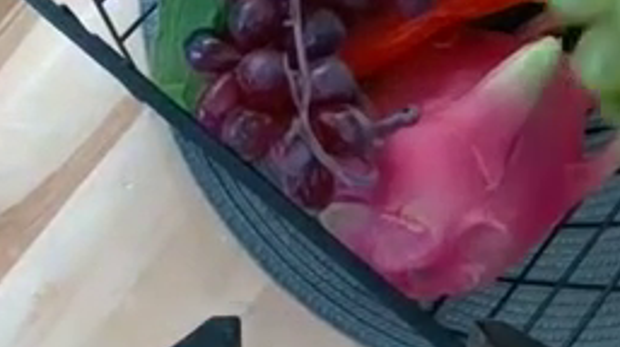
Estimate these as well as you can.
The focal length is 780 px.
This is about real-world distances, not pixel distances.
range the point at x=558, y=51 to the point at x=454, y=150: 4.7 centimetres.
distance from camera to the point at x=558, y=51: 26.0 centimetres.
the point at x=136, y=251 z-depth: 33.0 centimetres.
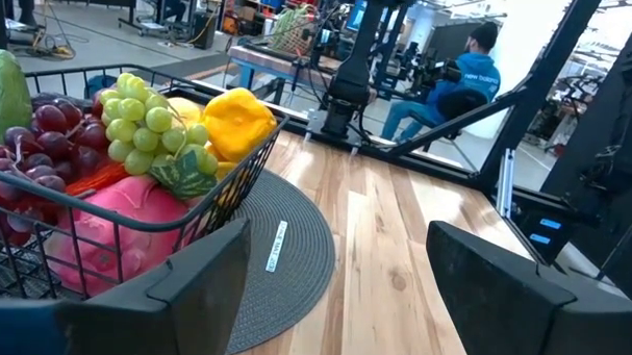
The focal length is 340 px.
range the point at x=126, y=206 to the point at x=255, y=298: 14.4 centimetres.
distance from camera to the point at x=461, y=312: 8.8 centimetres.
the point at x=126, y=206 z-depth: 23.8 centimetres.
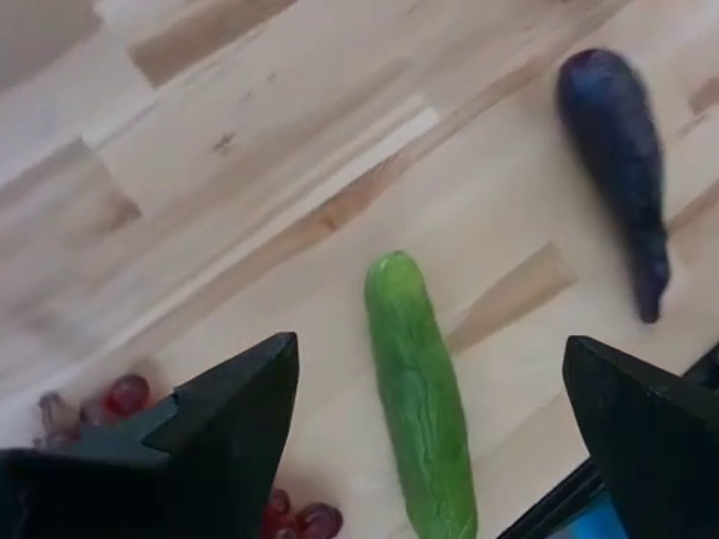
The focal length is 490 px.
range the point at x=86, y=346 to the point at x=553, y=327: 25.5 centimetres.
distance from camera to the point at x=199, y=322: 25.3 centimetres.
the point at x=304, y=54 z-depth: 24.8 centimetres.
